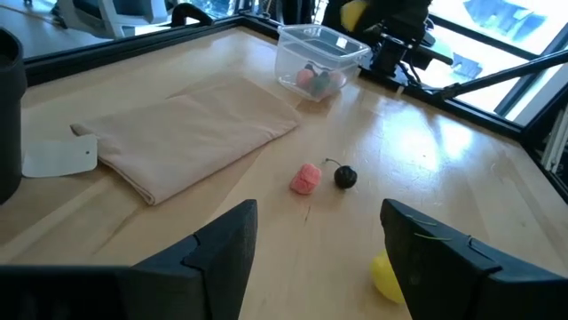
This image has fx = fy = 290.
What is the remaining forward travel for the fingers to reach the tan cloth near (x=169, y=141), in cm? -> 16.8
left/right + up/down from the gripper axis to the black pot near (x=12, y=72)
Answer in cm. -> left 15.7 and up 4.9
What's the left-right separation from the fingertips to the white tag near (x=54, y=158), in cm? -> left 19.3
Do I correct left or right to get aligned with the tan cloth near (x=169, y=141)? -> left
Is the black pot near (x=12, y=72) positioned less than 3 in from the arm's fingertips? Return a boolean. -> False
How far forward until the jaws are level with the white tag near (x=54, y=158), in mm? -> 114
